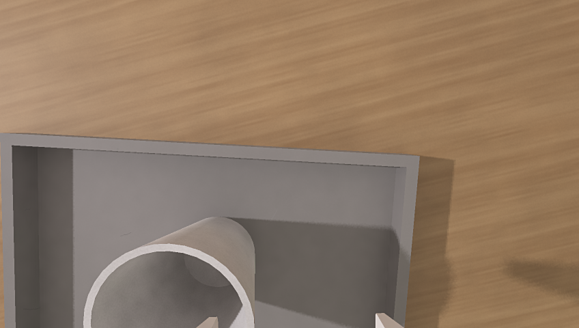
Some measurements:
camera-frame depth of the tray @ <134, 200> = 8.4 in
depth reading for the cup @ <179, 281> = 7.9 in
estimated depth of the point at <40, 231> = 8.5 in
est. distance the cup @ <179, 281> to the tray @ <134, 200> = 2.4 in
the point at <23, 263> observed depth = 8.1 in
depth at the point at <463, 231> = 8.4 in
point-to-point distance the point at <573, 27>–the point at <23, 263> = 14.6 in
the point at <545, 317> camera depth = 8.6 in
